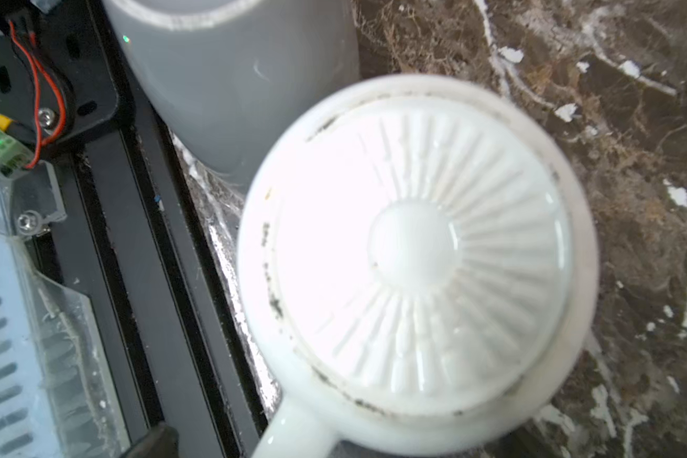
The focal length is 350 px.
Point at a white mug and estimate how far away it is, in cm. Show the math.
Location: (417, 242)
Opposite edges: (243, 305), (592, 316)
Apparent size = √((592 - 243)² + (316 - 305)²) = 349 px
Physical size ≈ 8.2 cm
Distance from the camera = focal length · physical size / apparent size = 350 · 8.2 / 349 = 8.2 cm
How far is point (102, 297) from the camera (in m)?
0.174
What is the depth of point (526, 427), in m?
0.155
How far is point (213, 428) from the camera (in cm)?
16.2
